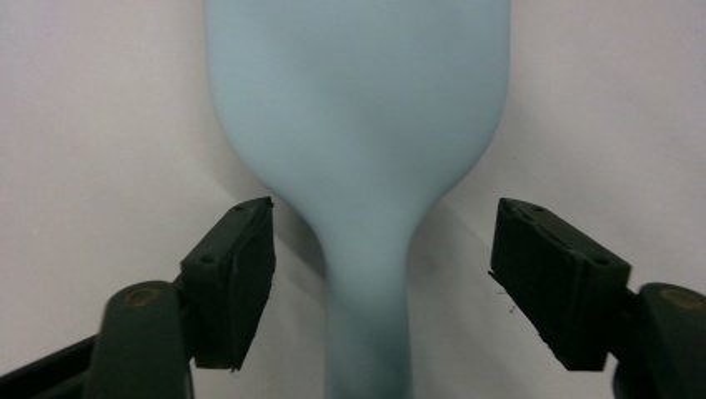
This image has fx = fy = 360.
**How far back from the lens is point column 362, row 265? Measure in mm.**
The depth is 75 millimeters.

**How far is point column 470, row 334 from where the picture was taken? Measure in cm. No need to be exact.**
Roughly 12 centimeters.

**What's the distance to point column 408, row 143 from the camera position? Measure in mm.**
Estimated at 72 millimeters.

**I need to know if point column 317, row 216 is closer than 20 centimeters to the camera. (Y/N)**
Y.

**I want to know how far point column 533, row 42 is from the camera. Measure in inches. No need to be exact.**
I'd say 5 inches.

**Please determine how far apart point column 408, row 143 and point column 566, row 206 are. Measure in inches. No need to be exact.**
The distance is about 3 inches.

